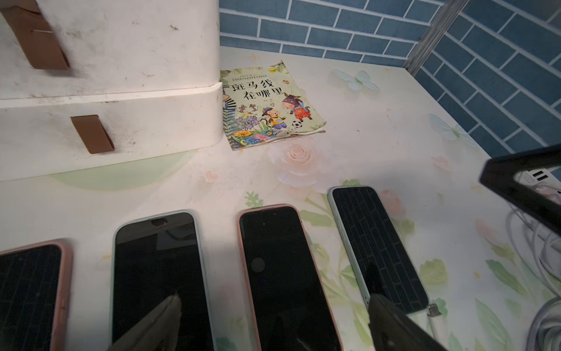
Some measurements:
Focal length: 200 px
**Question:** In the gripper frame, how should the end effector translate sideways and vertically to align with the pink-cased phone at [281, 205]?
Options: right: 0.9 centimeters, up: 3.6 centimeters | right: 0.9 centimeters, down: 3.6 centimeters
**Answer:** right: 0.9 centimeters, down: 3.6 centimeters

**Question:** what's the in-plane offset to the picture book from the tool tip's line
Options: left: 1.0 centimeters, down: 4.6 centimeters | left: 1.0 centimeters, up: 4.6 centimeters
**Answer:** left: 1.0 centimeters, up: 4.6 centimeters

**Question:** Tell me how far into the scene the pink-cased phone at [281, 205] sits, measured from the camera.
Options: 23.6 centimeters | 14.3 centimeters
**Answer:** 23.6 centimeters

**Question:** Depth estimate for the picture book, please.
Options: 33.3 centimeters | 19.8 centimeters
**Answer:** 33.3 centimeters

